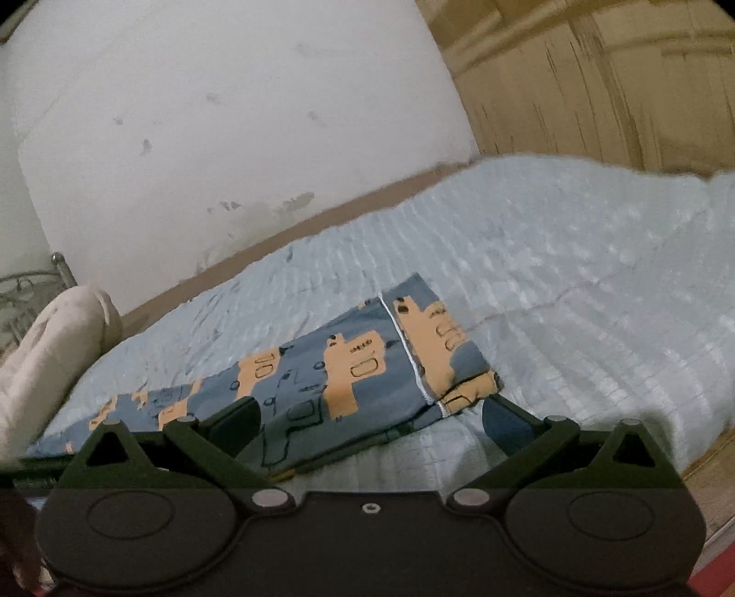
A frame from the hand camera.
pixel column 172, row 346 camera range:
49 centimeters
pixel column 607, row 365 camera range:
13 centimeters
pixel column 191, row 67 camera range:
107 centimeters
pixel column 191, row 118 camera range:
119 centimeters
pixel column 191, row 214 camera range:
140 centimeters
